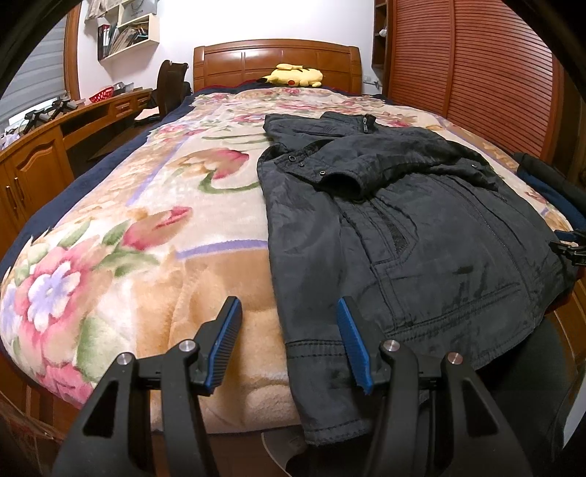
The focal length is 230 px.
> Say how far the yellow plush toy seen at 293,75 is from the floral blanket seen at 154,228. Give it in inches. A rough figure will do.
66
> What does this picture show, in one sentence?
It shows a bedroom where a dark garment is laid over a floral bedspread, with black and blue gripper fingers in the foreground.
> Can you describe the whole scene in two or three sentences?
A dark jacket is spread out on a bed with a floral cover, and a yellow plush toy rests near the wooden headboard. A wooden desk stands on the left, and slatted wooden doors are on the right. Black gripper fingers with blue pads reach in from the bottom of the view.
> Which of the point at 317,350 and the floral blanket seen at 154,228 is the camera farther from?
floral blanket seen at 154,228
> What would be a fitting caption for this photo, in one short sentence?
A dark jacket lies across a flowery bed in front of a robotic gripper.
